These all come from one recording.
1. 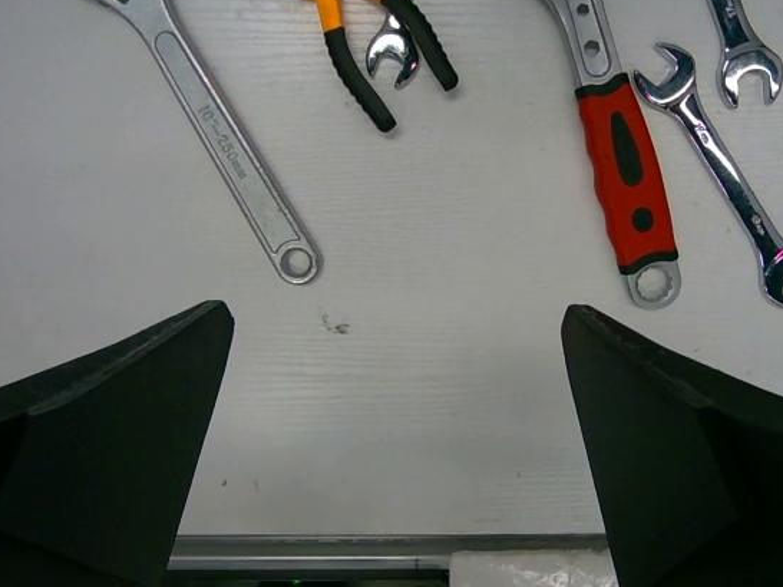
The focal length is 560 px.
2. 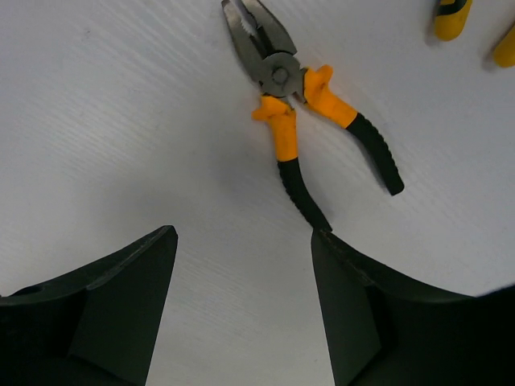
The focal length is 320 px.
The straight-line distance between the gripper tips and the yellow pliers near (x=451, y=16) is 0.14 meters.
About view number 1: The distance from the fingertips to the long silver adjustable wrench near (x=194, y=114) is 0.22 meters.
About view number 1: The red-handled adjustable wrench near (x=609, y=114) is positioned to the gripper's right.
